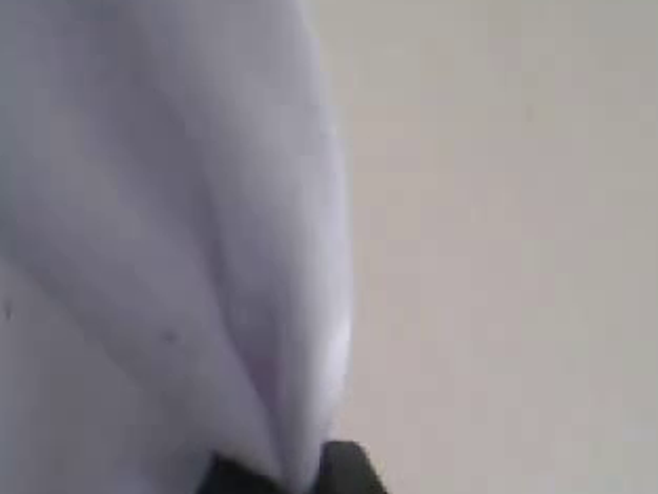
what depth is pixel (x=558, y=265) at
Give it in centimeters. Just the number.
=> 37.1
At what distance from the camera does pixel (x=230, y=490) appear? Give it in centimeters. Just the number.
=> 10.2
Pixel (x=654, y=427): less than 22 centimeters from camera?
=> No
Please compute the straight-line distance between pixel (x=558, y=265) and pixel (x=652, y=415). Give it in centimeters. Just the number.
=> 6.5
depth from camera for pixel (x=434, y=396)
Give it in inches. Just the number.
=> 14.0
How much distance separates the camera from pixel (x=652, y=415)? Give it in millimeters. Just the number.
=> 382
